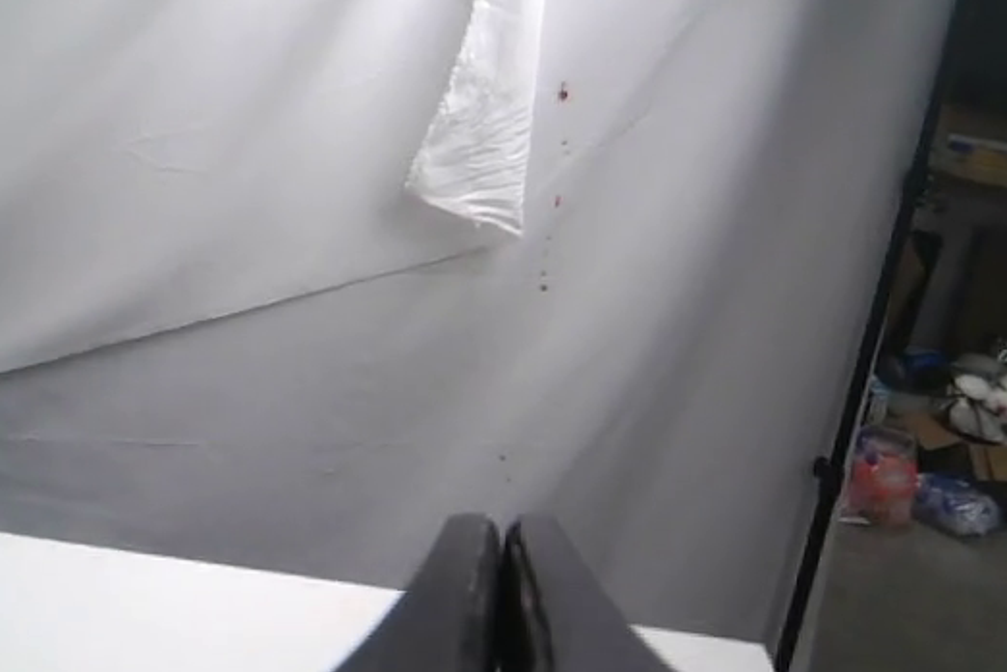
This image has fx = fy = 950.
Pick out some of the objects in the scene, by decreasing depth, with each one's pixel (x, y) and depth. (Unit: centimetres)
- clear plastic bag: [955, 506], 300.3 cm
- clear plastic bag: [882, 485], 297.4 cm

